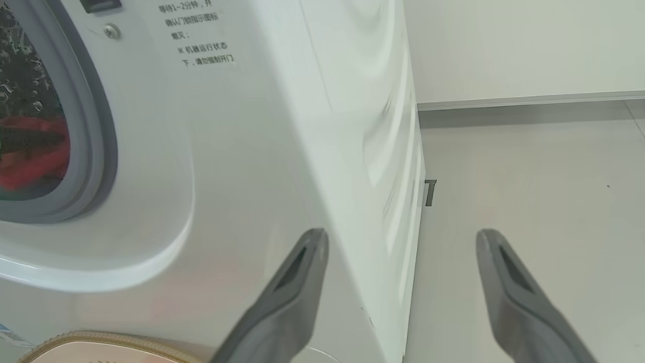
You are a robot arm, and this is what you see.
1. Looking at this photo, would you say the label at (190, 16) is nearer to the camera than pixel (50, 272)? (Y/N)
Y
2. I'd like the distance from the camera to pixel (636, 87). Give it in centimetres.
71.9 centimetres
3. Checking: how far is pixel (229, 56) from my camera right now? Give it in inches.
8.6 inches
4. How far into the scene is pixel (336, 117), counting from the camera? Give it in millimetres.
293 millimetres
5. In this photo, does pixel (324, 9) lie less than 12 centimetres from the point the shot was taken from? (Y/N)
N
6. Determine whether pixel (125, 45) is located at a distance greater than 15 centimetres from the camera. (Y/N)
Y
